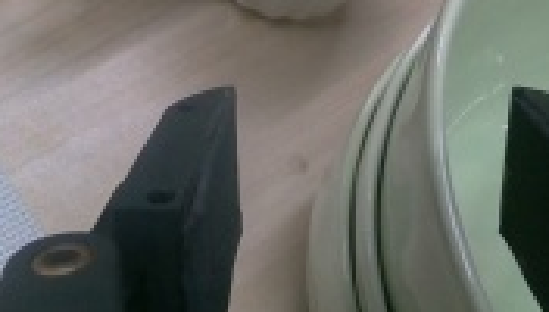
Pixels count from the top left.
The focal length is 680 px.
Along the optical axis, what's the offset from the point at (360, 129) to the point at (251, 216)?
5.6 cm
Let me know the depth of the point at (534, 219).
9.0 cm
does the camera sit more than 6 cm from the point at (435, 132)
yes
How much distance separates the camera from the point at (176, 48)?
19.7 cm
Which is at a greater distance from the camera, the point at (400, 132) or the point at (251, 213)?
the point at (251, 213)
